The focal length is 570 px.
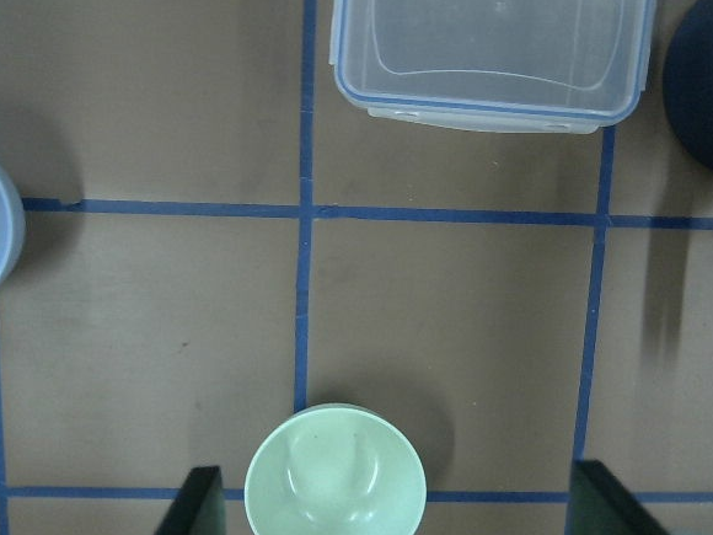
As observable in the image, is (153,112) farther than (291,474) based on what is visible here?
No

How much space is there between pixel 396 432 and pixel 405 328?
0.275 ft

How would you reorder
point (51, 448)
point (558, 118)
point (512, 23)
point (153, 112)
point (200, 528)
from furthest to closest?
point (51, 448), point (153, 112), point (512, 23), point (558, 118), point (200, 528)

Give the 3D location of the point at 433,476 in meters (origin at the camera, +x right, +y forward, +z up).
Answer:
(0.065, 0.481, -0.176)

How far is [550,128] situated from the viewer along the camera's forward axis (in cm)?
38.7

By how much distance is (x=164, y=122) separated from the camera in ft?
1.422

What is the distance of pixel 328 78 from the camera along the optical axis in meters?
0.436

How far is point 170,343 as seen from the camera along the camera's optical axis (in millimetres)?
456

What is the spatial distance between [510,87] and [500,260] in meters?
0.134

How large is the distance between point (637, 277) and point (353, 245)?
232 millimetres

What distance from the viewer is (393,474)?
0.453 metres

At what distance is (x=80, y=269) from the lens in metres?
0.444

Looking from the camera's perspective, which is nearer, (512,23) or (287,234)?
(512,23)

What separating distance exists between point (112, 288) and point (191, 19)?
0.214 meters

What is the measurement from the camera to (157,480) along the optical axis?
470 millimetres

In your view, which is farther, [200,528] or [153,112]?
[153,112]

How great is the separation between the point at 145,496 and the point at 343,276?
247 millimetres

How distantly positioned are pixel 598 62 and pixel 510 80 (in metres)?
0.059

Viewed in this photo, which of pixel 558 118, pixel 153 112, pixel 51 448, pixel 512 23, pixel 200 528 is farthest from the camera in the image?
pixel 51 448

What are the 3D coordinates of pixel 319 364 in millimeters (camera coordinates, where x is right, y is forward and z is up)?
(-30, 464, -79)

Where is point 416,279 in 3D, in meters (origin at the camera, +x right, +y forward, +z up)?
(0.048, 0.458, -0.010)

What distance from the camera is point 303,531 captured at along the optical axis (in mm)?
451

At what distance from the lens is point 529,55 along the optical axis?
400mm
